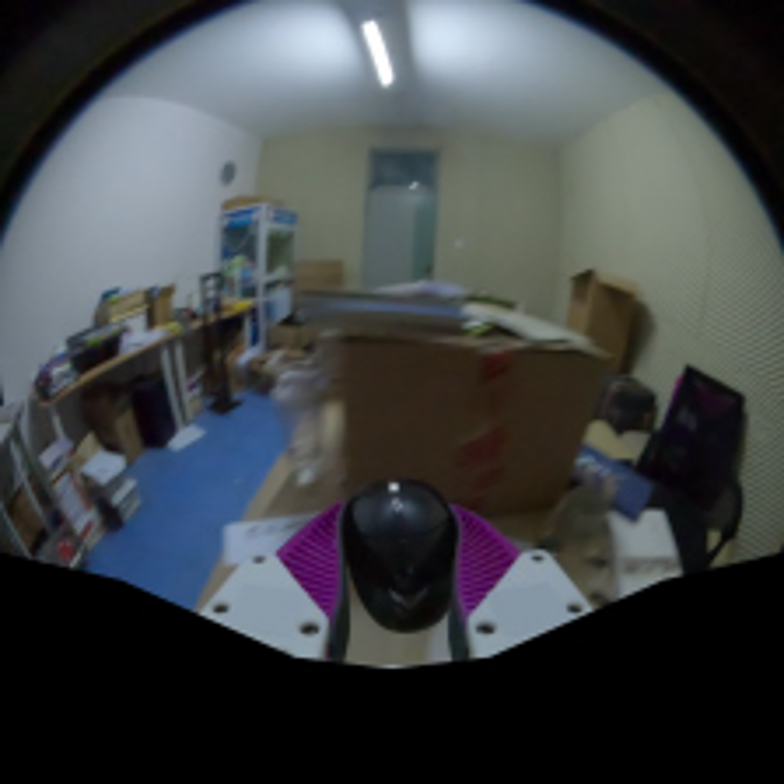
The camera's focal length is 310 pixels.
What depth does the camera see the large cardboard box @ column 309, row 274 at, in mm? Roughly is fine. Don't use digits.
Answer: three thousand seventy-five millimetres
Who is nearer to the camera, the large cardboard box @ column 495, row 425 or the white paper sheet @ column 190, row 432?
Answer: the large cardboard box
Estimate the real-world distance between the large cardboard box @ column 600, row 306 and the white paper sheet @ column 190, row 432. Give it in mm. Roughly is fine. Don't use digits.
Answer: three thousand sixty-three millimetres
